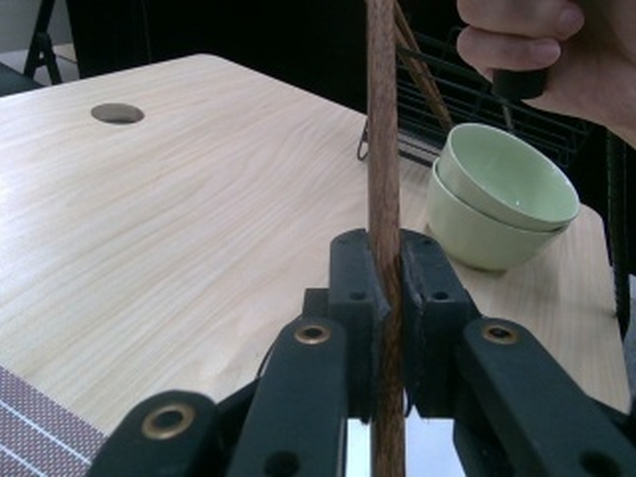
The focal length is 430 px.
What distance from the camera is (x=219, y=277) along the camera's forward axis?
0.301m

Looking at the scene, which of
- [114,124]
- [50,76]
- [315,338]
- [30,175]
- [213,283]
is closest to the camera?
[315,338]

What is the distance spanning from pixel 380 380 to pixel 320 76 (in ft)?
3.916

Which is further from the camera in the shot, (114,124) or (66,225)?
(114,124)

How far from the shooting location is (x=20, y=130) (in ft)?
1.284

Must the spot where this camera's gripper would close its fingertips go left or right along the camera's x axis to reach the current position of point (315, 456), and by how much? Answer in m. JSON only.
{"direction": "left", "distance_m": 0.017}

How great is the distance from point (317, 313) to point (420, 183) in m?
0.411

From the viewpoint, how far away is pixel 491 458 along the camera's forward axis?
65 millimetres

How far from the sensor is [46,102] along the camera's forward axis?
43.9 cm

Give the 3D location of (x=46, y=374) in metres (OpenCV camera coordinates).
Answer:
(-0.137, 0.069, 0.223)

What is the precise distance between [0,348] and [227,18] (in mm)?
1272

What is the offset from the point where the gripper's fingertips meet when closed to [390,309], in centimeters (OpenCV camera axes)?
(-0.2, 0.8, -2.8)

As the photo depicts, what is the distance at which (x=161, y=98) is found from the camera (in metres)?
0.502

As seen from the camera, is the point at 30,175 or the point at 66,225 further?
the point at 30,175

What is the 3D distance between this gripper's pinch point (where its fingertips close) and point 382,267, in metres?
0.017

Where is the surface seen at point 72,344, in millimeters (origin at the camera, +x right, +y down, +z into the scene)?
(-133, 58, 239)

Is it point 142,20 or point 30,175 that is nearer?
point 30,175

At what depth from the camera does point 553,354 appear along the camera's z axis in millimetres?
311

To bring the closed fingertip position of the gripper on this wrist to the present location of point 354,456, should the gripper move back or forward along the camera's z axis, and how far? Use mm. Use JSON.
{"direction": "forward", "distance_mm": 99}

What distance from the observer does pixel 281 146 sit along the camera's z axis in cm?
47.4

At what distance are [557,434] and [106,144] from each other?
1.414 ft

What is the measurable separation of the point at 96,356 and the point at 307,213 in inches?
7.97

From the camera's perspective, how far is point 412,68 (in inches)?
16.60

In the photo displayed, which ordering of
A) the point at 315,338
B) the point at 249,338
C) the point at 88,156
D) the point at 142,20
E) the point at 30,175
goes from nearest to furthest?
1. the point at 315,338
2. the point at 249,338
3. the point at 30,175
4. the point at 88,156
5. the point at 142,20

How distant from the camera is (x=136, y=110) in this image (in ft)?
1.536

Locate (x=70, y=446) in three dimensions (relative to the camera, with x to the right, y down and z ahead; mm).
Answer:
(-112, 94, 199)

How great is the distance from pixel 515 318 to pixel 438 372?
29.0 centimetres
